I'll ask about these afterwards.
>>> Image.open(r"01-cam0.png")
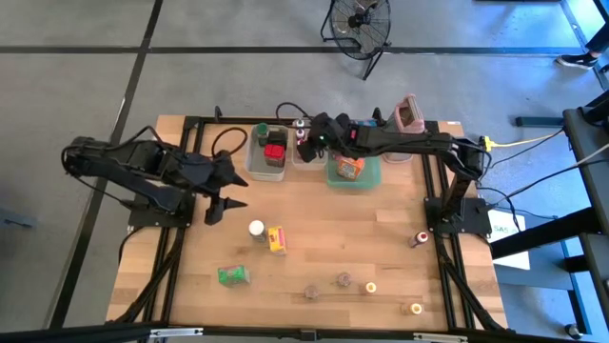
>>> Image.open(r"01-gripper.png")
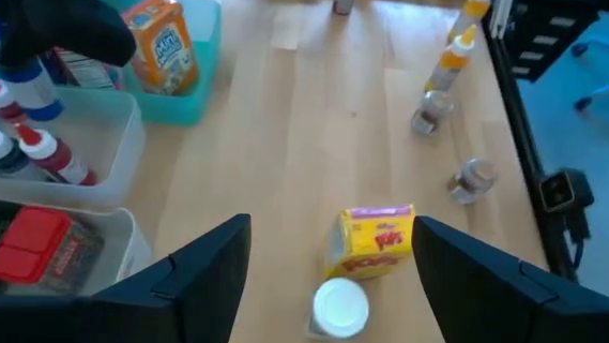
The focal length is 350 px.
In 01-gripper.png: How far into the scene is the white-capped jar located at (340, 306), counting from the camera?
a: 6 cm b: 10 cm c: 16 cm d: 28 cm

d

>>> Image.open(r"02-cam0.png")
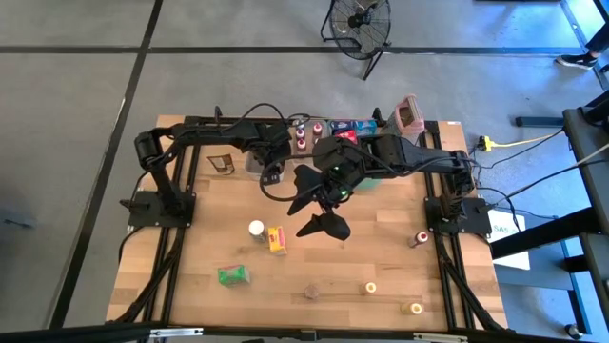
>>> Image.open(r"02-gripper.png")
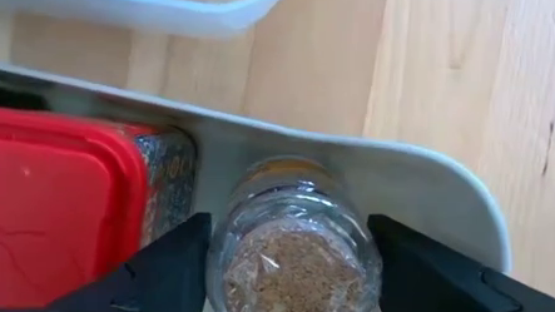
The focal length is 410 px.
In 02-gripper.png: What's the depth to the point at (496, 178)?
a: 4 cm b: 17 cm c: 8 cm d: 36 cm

b

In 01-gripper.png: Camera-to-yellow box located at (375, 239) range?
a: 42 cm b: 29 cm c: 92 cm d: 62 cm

b

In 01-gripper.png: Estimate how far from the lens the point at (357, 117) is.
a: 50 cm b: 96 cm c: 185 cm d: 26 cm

a

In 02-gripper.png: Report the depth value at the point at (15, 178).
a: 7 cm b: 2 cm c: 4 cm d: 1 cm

a

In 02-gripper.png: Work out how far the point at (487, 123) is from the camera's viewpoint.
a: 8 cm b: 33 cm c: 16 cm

c

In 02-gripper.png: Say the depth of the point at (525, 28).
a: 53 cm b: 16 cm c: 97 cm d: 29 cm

b

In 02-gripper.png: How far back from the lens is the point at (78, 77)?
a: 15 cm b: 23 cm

a

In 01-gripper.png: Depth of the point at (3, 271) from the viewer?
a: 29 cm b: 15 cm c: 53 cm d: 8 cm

a

